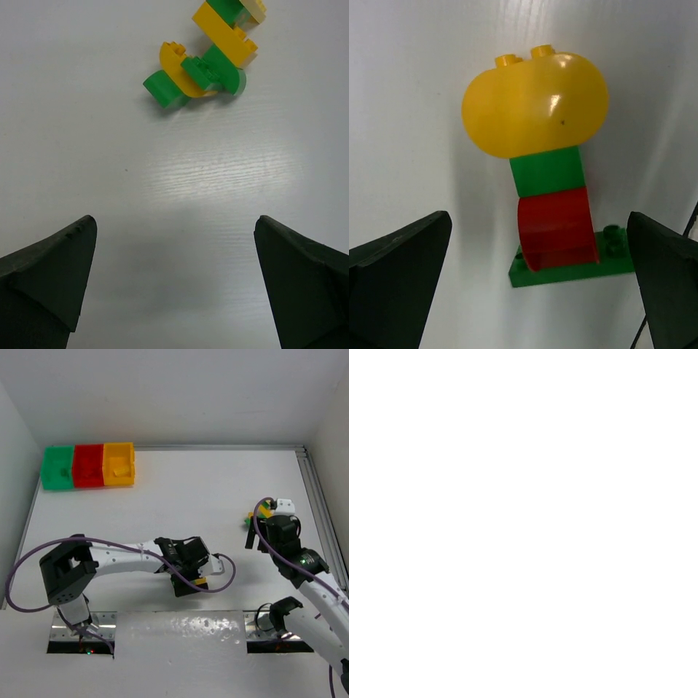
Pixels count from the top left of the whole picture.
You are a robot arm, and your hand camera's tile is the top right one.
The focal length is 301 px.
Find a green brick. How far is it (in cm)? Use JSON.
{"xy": [548, 171], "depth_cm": 13.5}
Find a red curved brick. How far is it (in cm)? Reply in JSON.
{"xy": [557, 230], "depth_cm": 12.9}
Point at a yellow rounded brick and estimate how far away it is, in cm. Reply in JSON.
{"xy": [535, 103], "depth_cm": 12.4}
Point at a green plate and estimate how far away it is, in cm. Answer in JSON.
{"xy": [570, 277], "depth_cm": 14.5}
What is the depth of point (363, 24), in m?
0.146
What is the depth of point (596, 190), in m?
0.183
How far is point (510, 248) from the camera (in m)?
0.209
